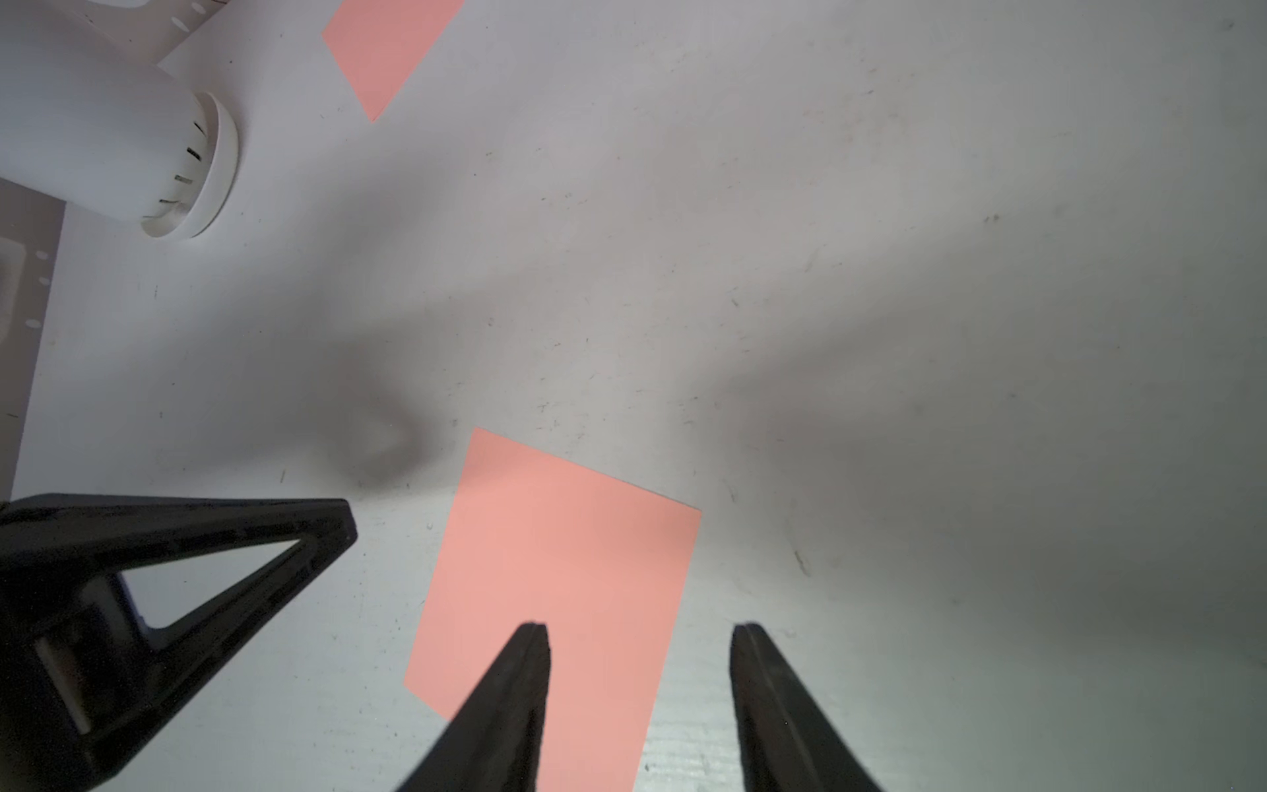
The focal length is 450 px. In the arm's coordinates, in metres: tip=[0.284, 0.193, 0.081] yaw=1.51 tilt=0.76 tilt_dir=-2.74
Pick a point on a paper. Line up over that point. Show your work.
Paper: pixel (565, 548)
Going straight down, the gripper lands at: (717, 582)
Offset right in the picture ≈ -0.065 m
Offset up in the picture ≈ 0.008 m
Picture right, in the arm's axes = (cos(yaw), sin(yaw)) = (cos(1.51), sin(1.51)) = (0.061, 0.998)
Picture up, in the arm's axes = (-sin(yaw), cos(yaw)) = (-0.998, 0.061)
Move = offset right × picture right + offset up × picture up = -0.065 × (0.061, 0.998) + 0.008 × (-0.998, 0.061) = (-0.012, -0.064) m
New position = tip + move = (0.284, 0.193) + (-0.012, -0.064) = (0.272, 0.129) m
Distance to move = √((-0.012)² + (-0.064)²) = 0.065 m
Lined up before moving (within 0.02 m)? 0.065 ≥ 0.02, so no
